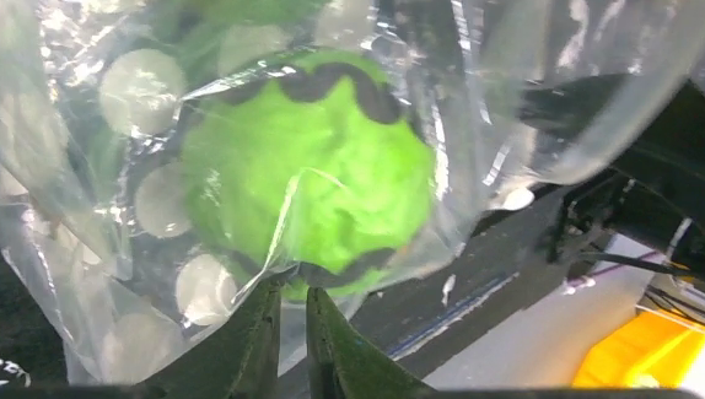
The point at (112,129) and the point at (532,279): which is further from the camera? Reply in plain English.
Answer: Looks like the point at (532,279).
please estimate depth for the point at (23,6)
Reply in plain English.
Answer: 13.5 centimetres from the camera.
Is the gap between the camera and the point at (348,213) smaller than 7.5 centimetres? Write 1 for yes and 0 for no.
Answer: 0
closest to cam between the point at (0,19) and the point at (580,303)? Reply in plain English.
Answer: The point at (0,19), I think.
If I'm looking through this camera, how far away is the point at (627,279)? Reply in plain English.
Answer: Roughly 69.2 centimetres.
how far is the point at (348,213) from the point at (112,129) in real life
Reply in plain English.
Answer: About 8.0 centimetres apart.
